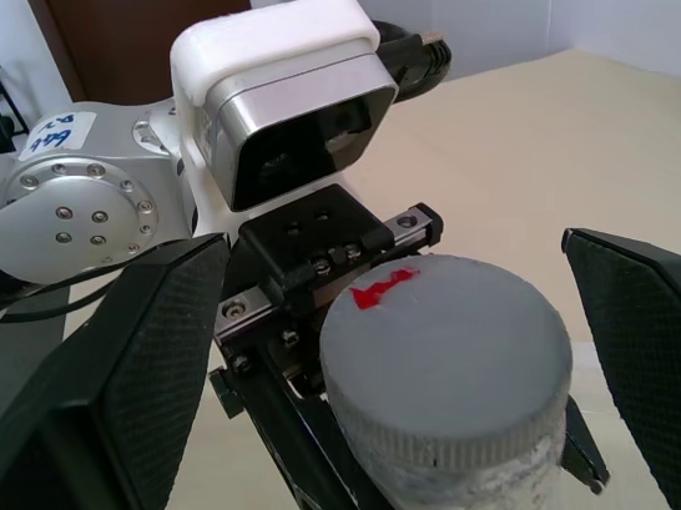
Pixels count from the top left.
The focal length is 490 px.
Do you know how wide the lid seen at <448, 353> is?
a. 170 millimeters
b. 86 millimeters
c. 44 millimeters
c

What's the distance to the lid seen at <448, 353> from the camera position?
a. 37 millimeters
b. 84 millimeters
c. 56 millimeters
b

